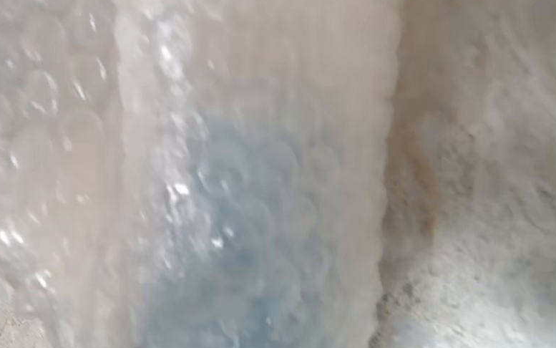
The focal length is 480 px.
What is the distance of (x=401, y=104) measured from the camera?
13.2 centimetres

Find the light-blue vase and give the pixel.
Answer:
[236,268]

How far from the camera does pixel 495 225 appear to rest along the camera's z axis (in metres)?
0.12

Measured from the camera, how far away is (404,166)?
134 mm

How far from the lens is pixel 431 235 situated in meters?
0.13

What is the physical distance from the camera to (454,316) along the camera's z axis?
132mm

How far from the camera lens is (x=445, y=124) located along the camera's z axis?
0.13 metres

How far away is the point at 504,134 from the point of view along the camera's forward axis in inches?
4.67
